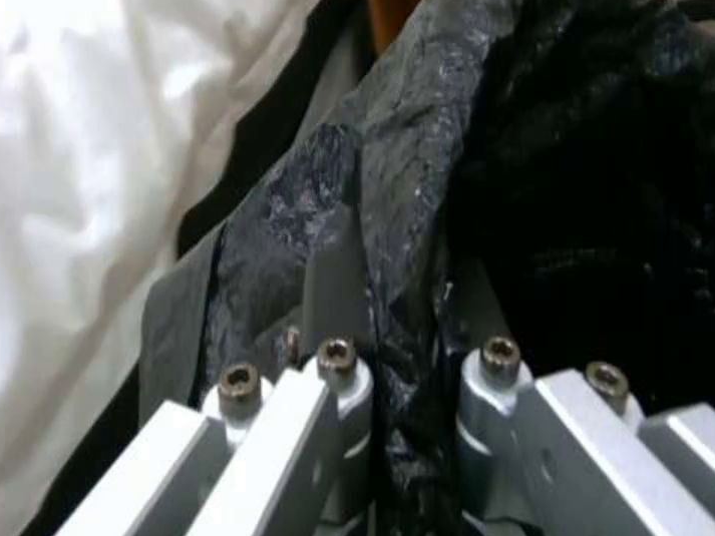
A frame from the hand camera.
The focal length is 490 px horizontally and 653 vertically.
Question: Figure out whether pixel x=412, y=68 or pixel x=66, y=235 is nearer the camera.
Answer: Pixel x=412, y=68.

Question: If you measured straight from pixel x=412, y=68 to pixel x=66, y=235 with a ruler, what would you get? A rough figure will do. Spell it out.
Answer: Twenty-nine centimetres.

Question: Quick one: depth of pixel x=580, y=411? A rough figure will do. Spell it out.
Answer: Eight centimetres.

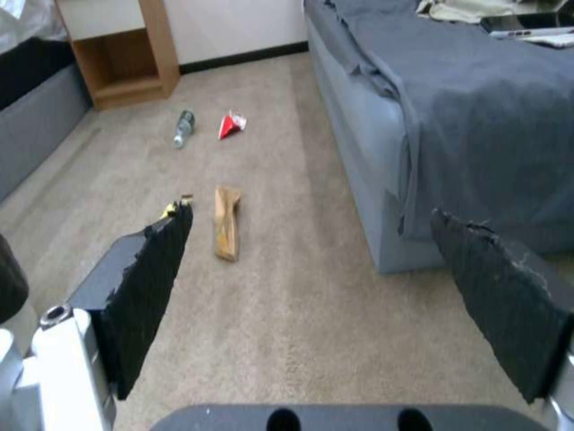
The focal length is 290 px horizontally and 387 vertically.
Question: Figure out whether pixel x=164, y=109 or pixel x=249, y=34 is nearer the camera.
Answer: Pixel x=164, y=109.

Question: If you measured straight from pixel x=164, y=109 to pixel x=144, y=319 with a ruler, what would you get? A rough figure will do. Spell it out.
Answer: One hundred fifty-seven centimetres.

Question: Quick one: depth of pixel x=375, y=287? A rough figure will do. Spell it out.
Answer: Sixty-two centimetres.

